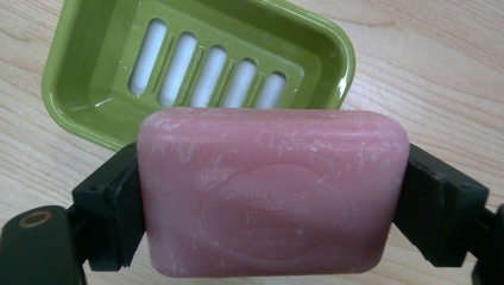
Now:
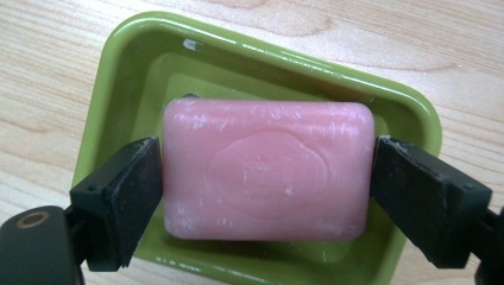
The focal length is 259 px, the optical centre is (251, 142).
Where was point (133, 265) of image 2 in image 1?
hidden
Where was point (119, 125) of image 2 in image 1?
[89, 31]
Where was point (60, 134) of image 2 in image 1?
[41, 45]
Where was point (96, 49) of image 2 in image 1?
out of view
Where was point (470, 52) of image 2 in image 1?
[408, 13]
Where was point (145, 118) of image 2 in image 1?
[115, 33]
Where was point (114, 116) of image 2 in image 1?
[85, 21]
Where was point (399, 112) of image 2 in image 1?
[325, 44]
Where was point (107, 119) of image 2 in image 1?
[78, 20]
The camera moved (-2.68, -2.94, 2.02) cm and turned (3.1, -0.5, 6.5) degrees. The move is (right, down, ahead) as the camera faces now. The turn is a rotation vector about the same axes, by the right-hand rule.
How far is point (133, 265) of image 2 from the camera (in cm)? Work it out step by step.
Same point in image 1: hidden, so can't triangulate
Depth by eye ≈ 13.5 cm
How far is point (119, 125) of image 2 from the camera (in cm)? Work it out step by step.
Same point in image 1: (89, 31)
Lens distortion: small
With the camera's turn undone = (89, 31) rotated by (-3.1, 0.5, -6.5) degrees = (85, 66)
Parallax in y = 66 - 125 = -59 px
Pixels from centre = 66 - 142 = -76 px
Depth = (focal length × move down - pixels from centre × move ahead) / parallax = (259 × (-2.94) - (-76) × 2.02) / (-59) = (-761.46 - (-153.52)) / (-59) = -607.94 / (-59) = 10.3 cm
